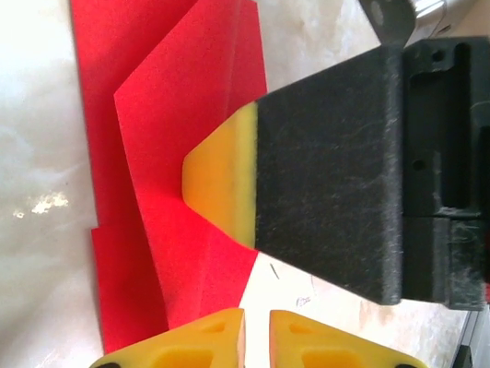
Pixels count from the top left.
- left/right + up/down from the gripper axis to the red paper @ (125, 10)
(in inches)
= 1.8 left and 2.9 up
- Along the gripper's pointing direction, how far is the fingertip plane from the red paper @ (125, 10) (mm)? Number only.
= 67
